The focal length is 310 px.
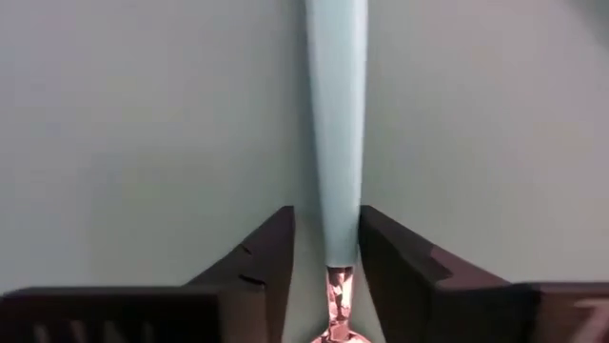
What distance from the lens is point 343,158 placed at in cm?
9.1

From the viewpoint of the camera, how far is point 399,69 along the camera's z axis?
0.329 ft

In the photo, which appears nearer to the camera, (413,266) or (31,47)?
(413,266)

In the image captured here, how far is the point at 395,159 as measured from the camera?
0.338 feet

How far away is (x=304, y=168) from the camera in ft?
0.332

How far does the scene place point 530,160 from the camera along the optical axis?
10.6 centimetres

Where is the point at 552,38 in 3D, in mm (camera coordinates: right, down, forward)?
(83, -44, 103)

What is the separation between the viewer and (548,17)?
0.335 feet

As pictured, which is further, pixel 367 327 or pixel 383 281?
pixel 367 327

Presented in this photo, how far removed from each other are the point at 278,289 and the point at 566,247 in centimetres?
10.6

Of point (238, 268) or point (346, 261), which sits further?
point (346, 261)

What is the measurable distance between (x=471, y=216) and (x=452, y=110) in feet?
0.120

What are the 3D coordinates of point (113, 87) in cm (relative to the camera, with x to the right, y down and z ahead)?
(-5.8, -2.6, 9.5)

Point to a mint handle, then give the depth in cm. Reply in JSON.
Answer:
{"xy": [341, 234], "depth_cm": 9.5}

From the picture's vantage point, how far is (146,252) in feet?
0.329

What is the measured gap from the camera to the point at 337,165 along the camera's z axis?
0.301 feet

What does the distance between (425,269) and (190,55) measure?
88mm
